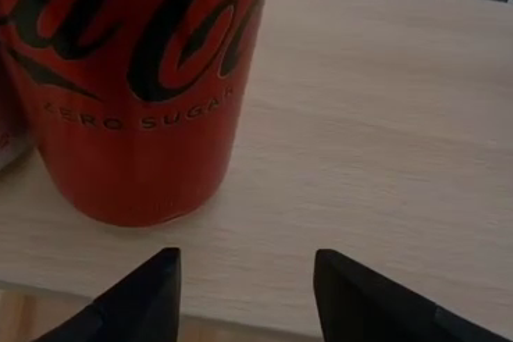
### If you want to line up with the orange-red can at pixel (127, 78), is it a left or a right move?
Left, I think.

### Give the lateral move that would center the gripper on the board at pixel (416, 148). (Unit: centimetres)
Roughly 7.7 centimetres right for the board at pixel (416, 148).

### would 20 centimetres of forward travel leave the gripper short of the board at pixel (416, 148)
No.

